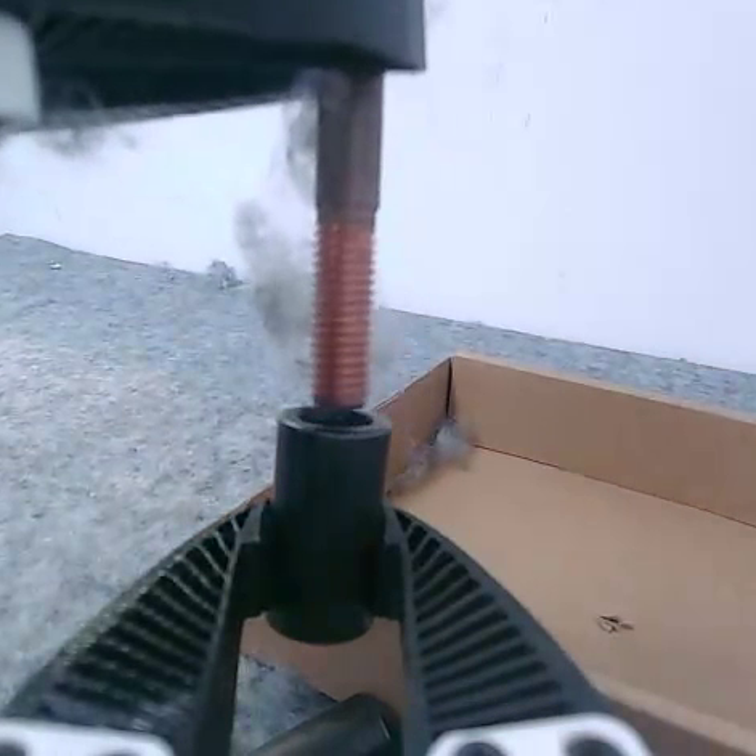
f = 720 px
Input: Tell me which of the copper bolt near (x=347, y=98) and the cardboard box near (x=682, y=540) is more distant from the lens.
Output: the cardboard box
